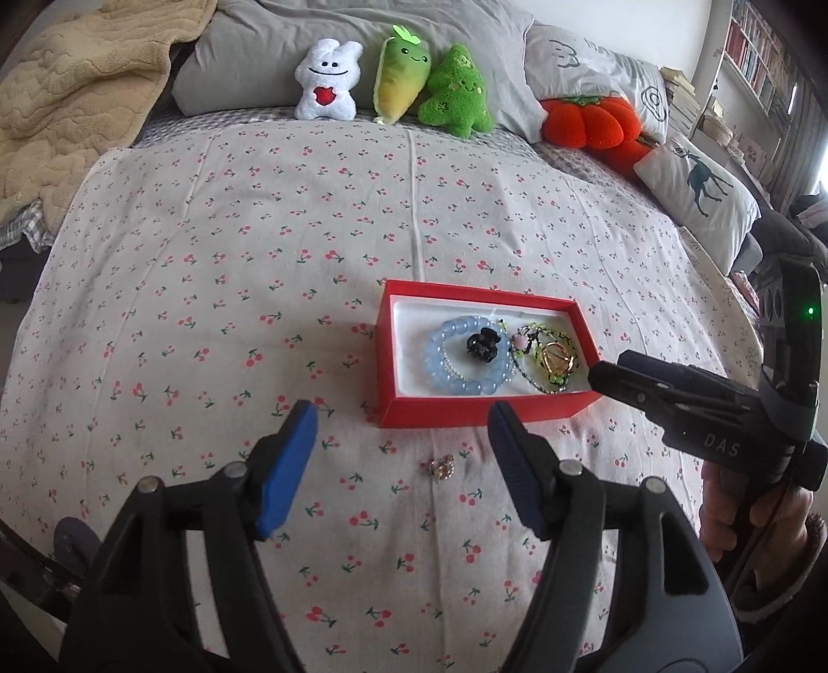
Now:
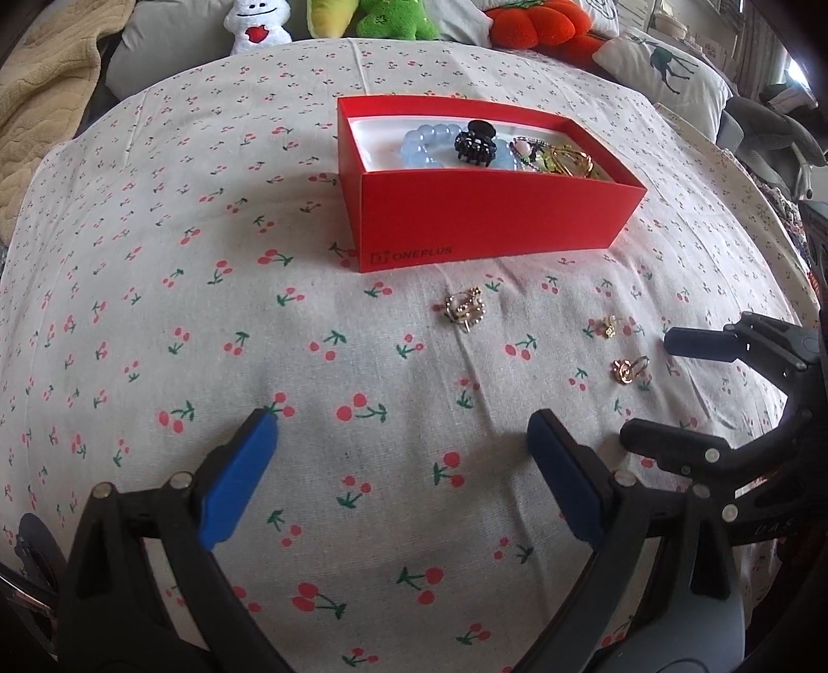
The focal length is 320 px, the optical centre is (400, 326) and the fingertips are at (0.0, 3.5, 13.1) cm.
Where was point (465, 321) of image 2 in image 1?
[438, 477]
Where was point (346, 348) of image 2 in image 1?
[362, 484]
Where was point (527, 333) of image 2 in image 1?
[478, 487]
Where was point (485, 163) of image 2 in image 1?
[486, 361]
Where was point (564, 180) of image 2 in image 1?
[534, 400]
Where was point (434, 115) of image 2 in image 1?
[461, 300]
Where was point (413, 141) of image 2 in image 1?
[435, 341]
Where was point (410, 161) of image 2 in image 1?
[429, 361]
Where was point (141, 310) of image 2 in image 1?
[215, 417]
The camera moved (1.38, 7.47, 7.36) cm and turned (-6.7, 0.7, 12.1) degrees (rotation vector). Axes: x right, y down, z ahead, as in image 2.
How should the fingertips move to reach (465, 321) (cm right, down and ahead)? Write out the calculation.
In image 1: (438, 477)
Lens distortion: too large to triangulate
Depth ≈ 14.0 cm
Right of the camera = (x − centre x) × depth ÷ focal length = (465 − 400) × 14.0 ÷ 320 = 2.8 cm
Down from the camera = (y − centre y) × depth ÷ focal length = (321 − 326) × 14.0 ÷ 320 = -0.2 cm
From the fingertips = (right, down, depth) − fingertips = (2.8, -0.2, 14.0) − (0.0, 3.5, 13.1) = (2.8, -3.7, 0.9) cm
Is that point where the fingertips would close? no
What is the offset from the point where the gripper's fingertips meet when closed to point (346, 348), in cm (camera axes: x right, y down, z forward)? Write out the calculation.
In image 1: (362, 484)
Lens distortion: too large to triangulate
Depth ≈ 12.7 cm
Right of the camera = (x − centre x) × depth ÷ focal length = (346 − 400) × 12.7 ÷ 320 = -2.1 cm
Down from the camera = (y − centre y) × depth ÷ focal length = (348 − 326) × 12.7 ÷ 320 = 0.9 cm
From the fingertips = (right, down, depth) − fingertips = (-2.1, 0.9, 12.7) − (0.0, 3.5, 13.1) = (-2.1, -2.6, -0.4) cm
Is that point where the fingertips would close? no
